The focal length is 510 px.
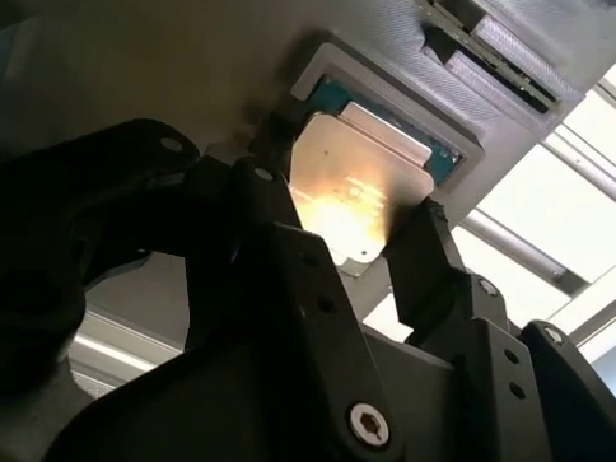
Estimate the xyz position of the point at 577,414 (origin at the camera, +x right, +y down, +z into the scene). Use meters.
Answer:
(0.052, 0.035, 0.095)

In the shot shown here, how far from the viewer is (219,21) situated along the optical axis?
0.137m

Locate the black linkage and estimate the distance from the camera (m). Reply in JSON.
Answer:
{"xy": [308, 321], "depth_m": 0.075}

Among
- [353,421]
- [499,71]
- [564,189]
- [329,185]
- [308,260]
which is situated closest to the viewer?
[353,421]

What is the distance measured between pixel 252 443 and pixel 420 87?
0.112 m

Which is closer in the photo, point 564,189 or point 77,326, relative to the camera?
point 77,326

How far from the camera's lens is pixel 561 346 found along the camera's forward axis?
0.108 meters

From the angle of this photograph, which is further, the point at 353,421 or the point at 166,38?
the point at 166,38

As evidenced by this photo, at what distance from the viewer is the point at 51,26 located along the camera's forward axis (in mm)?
139

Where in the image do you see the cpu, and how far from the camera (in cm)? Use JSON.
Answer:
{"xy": [351, 187], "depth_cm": 14.4}

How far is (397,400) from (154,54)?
11.5 centimetres

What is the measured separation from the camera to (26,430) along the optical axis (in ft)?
0.196

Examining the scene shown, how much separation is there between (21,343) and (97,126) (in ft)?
0.359

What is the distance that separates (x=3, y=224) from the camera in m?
0.072

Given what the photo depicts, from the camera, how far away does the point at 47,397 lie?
2.52 inches

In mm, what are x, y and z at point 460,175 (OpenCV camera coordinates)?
(46, -17, 150)

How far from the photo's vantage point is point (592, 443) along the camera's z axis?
0.090 metres

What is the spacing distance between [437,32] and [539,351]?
0.086 m

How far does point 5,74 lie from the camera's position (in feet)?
0.482
